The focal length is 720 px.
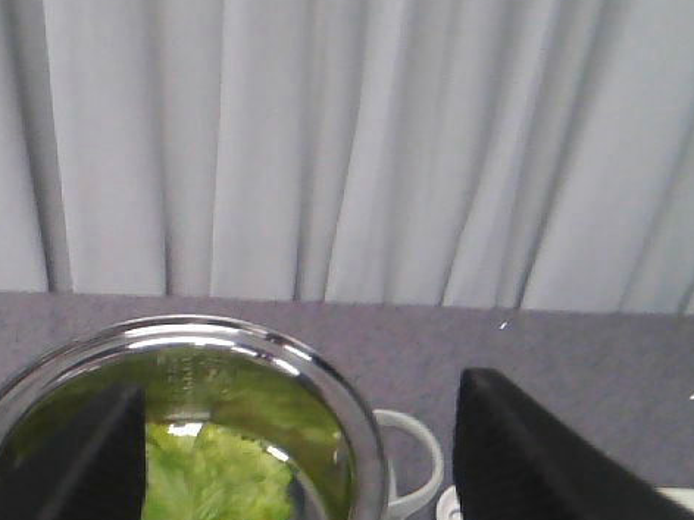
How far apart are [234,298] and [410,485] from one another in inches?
11.17

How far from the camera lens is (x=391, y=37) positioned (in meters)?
0.614

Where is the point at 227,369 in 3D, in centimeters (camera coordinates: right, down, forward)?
(-8.2, 7.5, 49.7)

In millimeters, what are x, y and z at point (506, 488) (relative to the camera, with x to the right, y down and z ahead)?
(21, 31, 101)

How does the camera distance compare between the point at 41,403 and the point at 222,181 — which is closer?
the point at 41,403

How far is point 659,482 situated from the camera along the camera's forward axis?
0.629m

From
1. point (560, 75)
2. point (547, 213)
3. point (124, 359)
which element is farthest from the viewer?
point (547, 213)

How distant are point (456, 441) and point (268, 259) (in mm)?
624

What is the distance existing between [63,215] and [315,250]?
0.253 meters

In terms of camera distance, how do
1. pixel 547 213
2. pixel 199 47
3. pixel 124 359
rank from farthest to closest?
pixel 547 213 → pixel 199 47 → pixel 124 359

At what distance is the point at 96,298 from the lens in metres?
0.744

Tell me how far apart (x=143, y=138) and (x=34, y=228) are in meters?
0.142

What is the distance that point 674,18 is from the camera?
0.636 meters

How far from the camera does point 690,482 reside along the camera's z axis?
2.082ft

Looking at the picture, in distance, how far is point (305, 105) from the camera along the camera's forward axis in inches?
26.50

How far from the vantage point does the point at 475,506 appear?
0.372 feet

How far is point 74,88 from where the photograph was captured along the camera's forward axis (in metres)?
0.622

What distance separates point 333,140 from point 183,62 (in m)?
0.155

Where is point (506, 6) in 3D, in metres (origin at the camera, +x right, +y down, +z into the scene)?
(0.135, -0.216, 0.628)

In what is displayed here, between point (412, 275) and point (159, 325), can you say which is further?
point (412, 275)

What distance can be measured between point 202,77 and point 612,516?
2.002 feet

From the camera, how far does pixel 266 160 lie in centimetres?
67.9

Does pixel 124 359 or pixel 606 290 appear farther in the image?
pixel 606 290
